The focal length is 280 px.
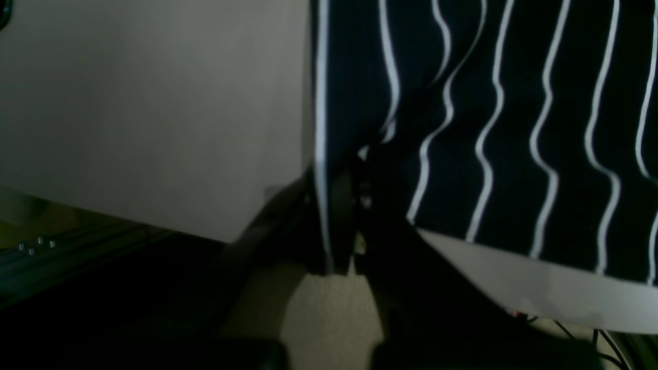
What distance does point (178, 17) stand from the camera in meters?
0.20

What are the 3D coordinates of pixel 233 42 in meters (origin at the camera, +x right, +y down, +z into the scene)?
(-0.068, -0.097, 0.186)

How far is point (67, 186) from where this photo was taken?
0.919 ft

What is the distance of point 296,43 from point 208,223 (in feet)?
0.51

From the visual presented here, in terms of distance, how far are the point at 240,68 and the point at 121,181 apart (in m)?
0.16

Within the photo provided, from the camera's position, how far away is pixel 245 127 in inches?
7.81

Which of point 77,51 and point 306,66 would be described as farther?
point 77,51

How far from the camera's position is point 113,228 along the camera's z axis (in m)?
0.51

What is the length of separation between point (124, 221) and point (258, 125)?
49.4cm

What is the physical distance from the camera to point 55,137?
0.27 m

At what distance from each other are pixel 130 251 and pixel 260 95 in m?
0.51

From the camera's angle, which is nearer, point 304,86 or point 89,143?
point 304,86

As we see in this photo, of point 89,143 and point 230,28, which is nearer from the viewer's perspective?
point 230,28

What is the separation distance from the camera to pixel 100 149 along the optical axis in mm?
252

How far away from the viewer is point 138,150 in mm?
236

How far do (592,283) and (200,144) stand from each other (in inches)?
11.24

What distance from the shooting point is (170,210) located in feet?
0.79

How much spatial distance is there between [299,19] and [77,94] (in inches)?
8.90

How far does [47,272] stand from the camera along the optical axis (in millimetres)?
411

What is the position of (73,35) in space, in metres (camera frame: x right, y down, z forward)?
(-0.227, -0.132, 0.237)

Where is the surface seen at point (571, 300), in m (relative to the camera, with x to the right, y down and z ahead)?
(0.155, 0.074, 0.180)
